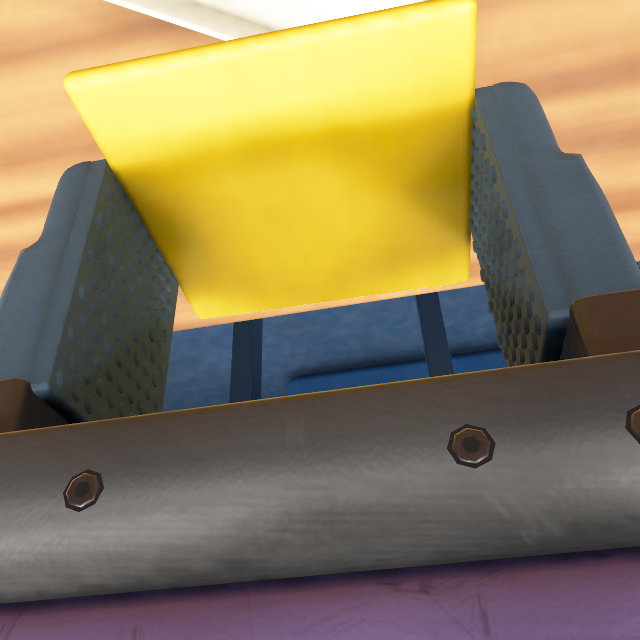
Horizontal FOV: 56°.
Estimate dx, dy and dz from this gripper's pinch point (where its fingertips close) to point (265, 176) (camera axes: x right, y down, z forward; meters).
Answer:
(-0.007, -0.002, -0.010)

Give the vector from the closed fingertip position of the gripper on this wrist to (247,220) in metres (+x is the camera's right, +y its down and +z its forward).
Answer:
(-0.012, 0.005, 0.000)

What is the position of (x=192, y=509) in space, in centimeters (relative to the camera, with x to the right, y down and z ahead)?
(-1.4, 2.0, 6.4)

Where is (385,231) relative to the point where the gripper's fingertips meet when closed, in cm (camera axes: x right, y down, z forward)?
(1.8, 0.7, 0.4)

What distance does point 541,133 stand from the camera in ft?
0.321

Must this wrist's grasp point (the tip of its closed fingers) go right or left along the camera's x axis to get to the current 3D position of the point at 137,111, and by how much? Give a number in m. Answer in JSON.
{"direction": "left", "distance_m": 0.029}

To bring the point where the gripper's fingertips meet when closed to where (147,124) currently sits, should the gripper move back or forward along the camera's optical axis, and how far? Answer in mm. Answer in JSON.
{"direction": "back", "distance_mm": 20}

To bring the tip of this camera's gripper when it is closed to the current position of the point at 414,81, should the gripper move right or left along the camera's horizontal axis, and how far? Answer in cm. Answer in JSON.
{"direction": "right", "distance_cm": 2.0}

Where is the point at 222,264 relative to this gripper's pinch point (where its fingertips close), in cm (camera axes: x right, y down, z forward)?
(-1.9, 1.3, 1.0)

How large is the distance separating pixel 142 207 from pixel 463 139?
6.5 cm

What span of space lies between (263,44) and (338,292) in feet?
0.213

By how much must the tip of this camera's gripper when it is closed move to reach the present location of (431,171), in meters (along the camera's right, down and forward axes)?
(0.025, -0.003, -0.009)

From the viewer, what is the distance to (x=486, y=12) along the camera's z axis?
1.005 feet

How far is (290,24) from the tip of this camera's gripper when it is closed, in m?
0.213

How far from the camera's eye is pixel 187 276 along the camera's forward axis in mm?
142

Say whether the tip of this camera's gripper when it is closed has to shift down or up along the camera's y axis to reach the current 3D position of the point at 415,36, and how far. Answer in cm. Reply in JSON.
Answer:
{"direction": "up", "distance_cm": 1.9}

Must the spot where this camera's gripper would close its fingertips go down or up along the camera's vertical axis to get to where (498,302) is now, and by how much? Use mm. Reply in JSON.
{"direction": "down", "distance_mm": 23}

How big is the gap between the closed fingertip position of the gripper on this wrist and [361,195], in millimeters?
13

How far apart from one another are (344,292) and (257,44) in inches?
2.58

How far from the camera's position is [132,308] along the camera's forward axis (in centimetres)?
11.8
